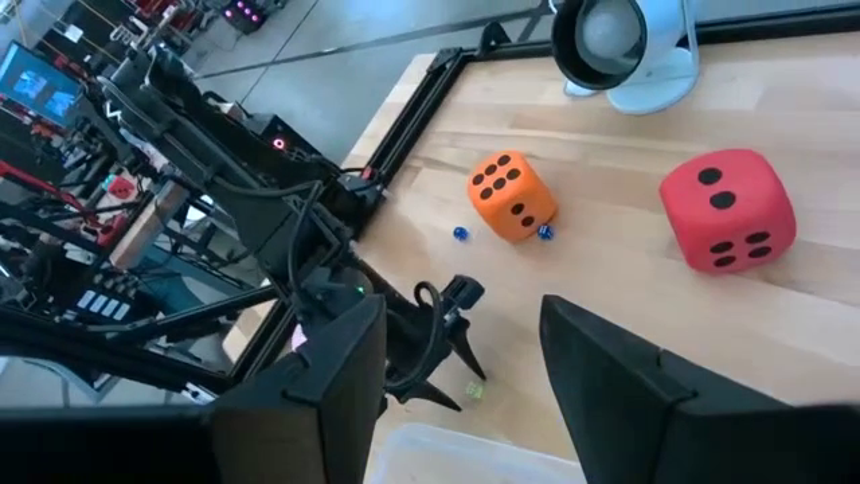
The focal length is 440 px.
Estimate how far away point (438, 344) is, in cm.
40.0
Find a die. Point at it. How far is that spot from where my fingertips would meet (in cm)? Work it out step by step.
Where the fingertips would meet: at (471, 315), depth ~ 10.9 cm
Die: at (727, 203), depth ~ 34.8 cm
Ahead = object depth - fingertip depth = 34.8 - 10.9 = 23.9 cm
Right of the fingertips ~ 22.9 cm
Down from the fingertips ~ -4.8 cm
Straight-line distance = sqrt(ahead**2 + right**2 + down**2) = sqrt(23.9**2 + 22.9**2 + (-4.8)**2) = 33.4 cm
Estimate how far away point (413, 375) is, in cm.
41.3
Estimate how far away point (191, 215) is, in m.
3.18
